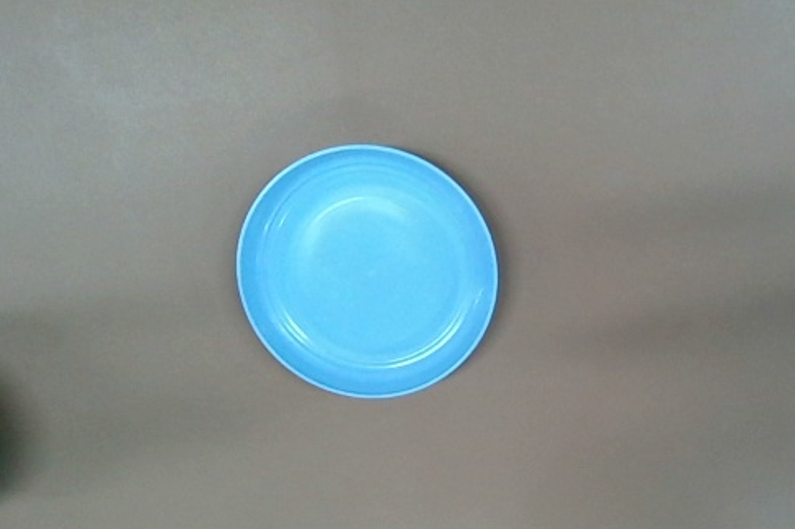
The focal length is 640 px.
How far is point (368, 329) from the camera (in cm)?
52.4
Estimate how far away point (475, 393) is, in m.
0.551
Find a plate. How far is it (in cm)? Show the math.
Pixel: (367, 257)
Opposite edges: (237, 271), (496, 271)
Size in pixels = 496 - 237 = 259 px
Real size ~ 20.4 cm
Depth = focal length * real size / size in pixels = 640 * 20.4 / 259 = 50.4 cm
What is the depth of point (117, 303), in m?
0.522
